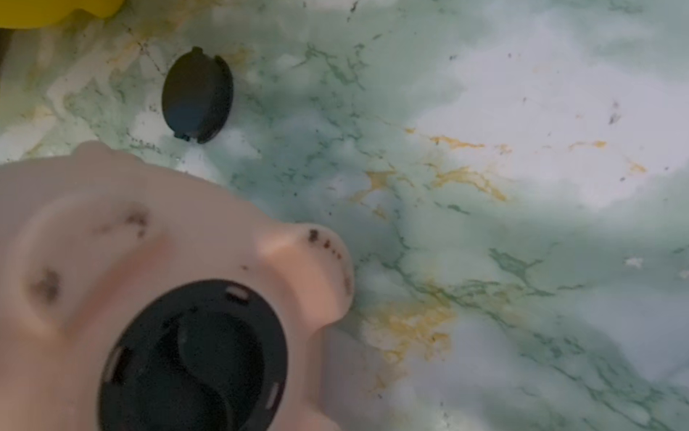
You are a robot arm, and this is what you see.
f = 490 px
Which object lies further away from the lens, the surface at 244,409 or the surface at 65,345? The surface at 244,409.
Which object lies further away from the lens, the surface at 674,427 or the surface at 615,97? The surface at 615,97.
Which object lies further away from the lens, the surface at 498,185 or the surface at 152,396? The surface at 498,185.
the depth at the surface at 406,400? Around 5.8 inches.
